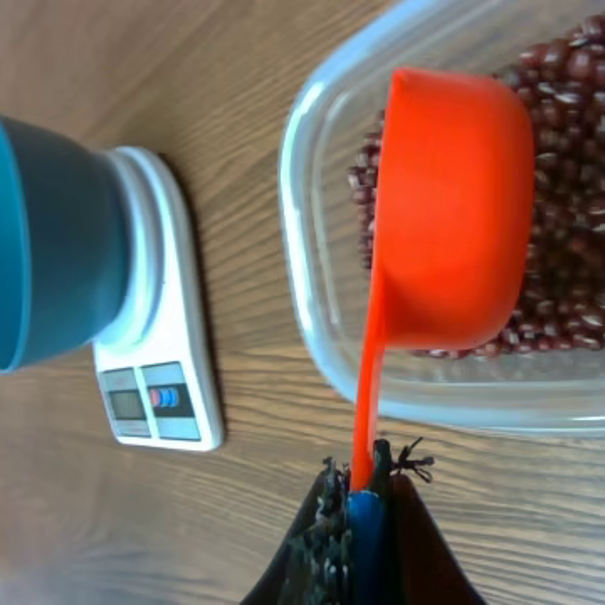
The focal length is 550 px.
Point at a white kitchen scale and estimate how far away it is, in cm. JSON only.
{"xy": [152, 347], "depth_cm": 37.7}
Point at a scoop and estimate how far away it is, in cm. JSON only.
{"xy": [457, 136], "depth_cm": 10.6}
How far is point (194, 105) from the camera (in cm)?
36.3
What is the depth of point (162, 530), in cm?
43.9
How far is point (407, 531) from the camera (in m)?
0.070
